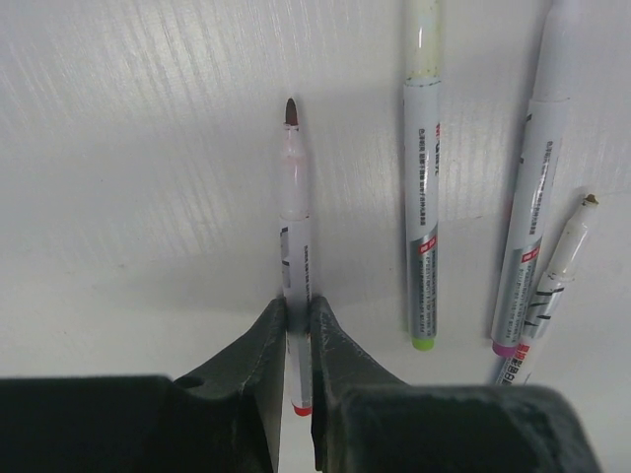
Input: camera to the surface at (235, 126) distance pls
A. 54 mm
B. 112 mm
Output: B
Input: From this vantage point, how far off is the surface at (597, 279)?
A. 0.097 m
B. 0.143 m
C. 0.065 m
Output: B
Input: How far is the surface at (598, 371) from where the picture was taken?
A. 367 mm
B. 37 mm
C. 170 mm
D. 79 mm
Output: C
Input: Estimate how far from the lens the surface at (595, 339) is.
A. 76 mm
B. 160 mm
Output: B
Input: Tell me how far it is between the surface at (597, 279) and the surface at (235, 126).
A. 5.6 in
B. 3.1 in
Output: A
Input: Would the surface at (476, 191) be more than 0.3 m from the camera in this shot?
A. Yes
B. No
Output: B
